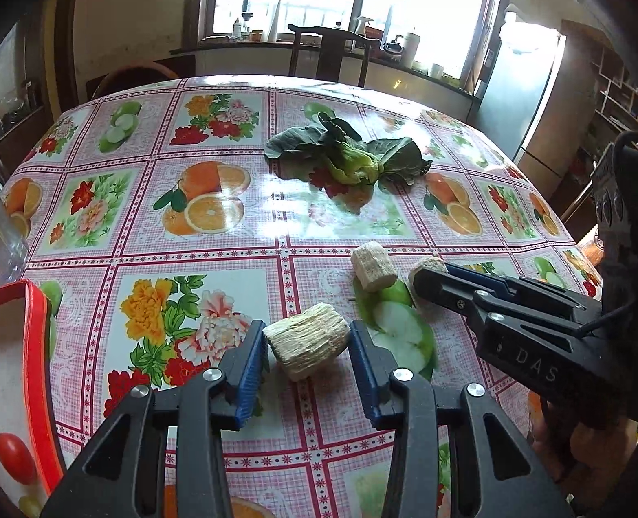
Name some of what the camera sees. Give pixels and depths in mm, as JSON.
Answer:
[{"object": "table", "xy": [116, 248], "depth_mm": 139}]

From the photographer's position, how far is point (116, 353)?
98 millimetres

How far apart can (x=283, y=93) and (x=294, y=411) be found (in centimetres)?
33.5

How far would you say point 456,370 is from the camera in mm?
130

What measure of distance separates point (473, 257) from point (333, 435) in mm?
191

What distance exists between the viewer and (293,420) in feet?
0.331

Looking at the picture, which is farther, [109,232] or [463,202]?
[463,202]

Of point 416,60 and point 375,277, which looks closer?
point 375,277

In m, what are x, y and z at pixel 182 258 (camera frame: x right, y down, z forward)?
(-0.088, 0.000, 0.146)

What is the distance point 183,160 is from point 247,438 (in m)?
0.229

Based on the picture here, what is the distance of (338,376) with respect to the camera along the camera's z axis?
0.392 ft

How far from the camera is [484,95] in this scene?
112.2 centimetres

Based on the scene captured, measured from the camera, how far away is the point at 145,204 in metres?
0.167

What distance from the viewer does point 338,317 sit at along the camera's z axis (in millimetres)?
114

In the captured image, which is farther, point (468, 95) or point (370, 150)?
point (468, 95)

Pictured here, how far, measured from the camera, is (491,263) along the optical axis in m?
0.202

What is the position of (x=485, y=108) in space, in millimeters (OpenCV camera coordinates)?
(1094, -970, 1138)

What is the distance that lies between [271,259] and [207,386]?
99 mm
